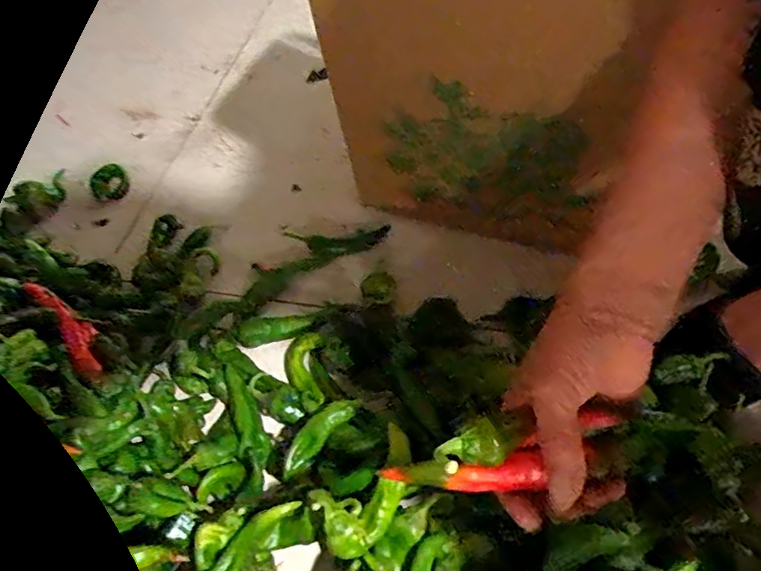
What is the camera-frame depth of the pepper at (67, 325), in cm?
55.8
